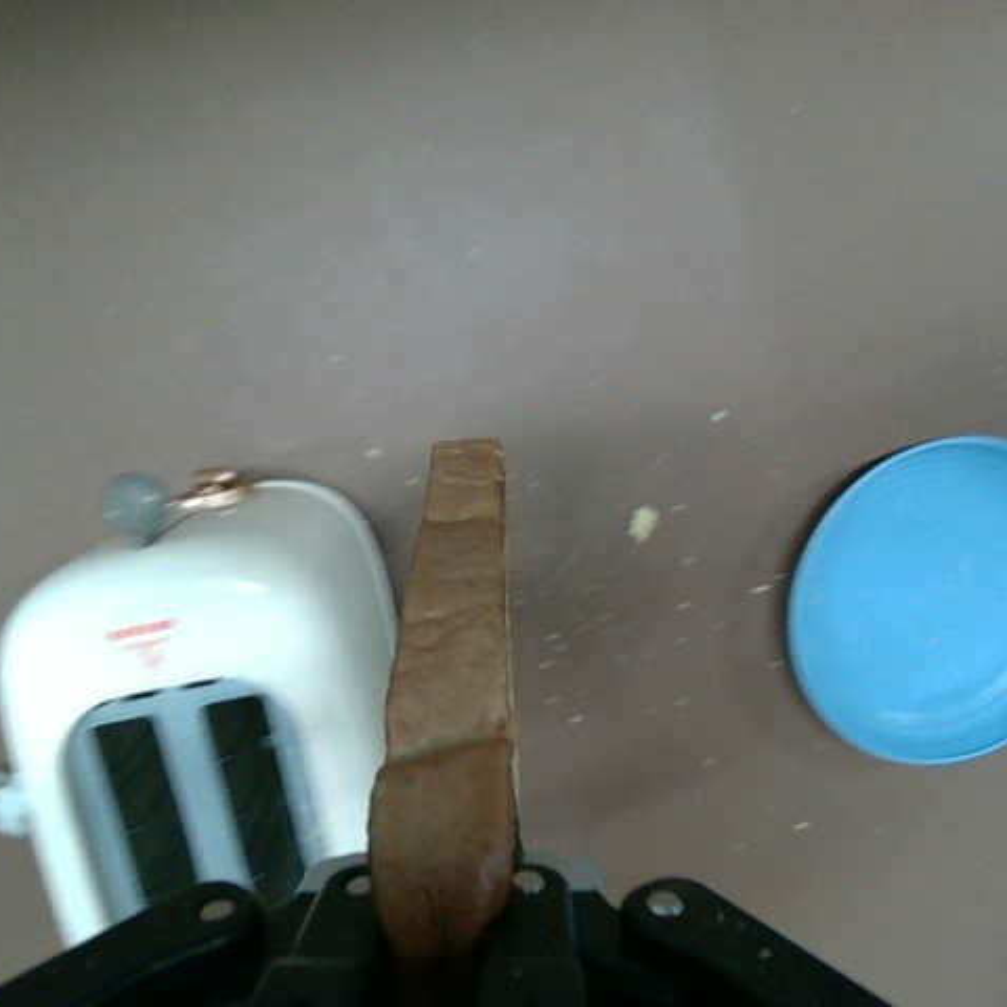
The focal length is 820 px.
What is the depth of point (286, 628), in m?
0.298
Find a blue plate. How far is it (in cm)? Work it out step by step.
Position in the image: (951, 596)
Opposite edges: (950, 439), (950, 760)
Apparent span = 760 - 439 = 321 px
Physical span ≈ 19.6 cm
Depth = focal length × physical span / apparent span = 820 × 19.6 / 321 = 50.1 cm
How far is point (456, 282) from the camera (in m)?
0.438
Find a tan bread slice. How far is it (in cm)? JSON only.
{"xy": [443, 806], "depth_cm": 11.3}
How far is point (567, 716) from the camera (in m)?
0.486
